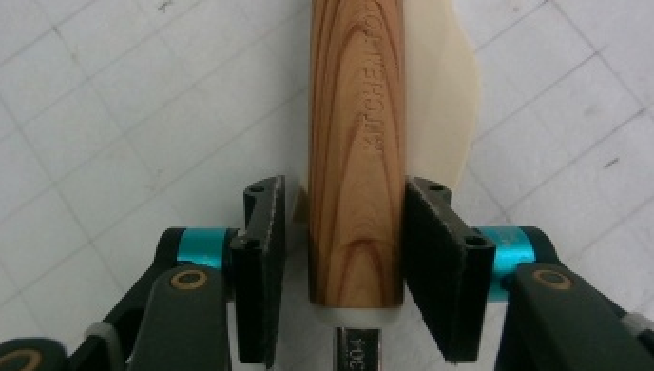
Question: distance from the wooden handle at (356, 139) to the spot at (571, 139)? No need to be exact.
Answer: I get 3 inches.

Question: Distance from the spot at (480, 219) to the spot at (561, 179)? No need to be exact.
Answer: I'd say 1 inch.

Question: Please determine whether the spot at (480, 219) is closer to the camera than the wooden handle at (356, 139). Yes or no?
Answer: No.

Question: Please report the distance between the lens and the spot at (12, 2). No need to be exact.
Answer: Estimated at 5 inches.

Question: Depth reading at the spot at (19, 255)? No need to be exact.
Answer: Close to 4 inches.

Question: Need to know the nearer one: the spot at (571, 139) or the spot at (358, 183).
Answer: The spot at (358, 183) is the nearer one.

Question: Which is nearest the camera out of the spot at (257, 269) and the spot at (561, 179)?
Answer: It looks like the spot at (257, 269) is nearer.

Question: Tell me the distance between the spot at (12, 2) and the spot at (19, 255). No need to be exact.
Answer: Roughly 3 inches in a straight line.

